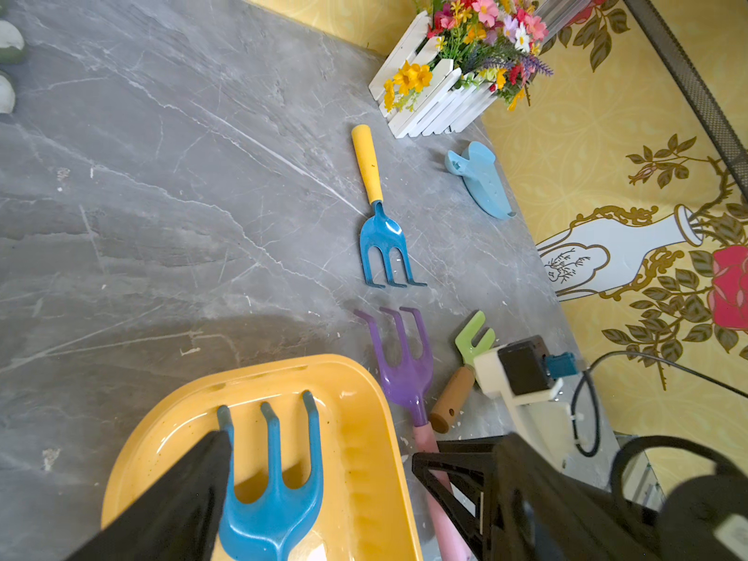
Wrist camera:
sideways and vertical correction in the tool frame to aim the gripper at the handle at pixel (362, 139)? 0.7 centimeters right / 4.9 centimeters up
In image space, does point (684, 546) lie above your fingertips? no
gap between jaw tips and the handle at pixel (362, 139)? approx 37.0 centimeters
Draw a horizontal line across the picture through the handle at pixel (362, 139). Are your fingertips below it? yes
